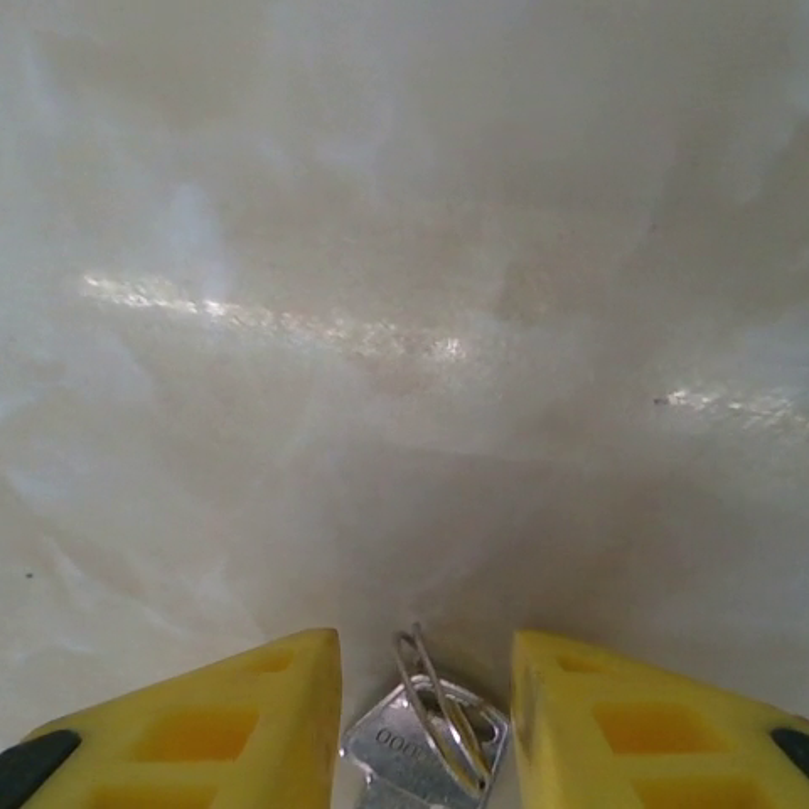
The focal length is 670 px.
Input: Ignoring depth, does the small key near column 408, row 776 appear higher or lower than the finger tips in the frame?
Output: Lower.
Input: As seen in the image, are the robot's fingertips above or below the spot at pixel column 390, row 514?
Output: Below.
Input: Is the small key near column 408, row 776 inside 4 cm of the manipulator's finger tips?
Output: Yes.
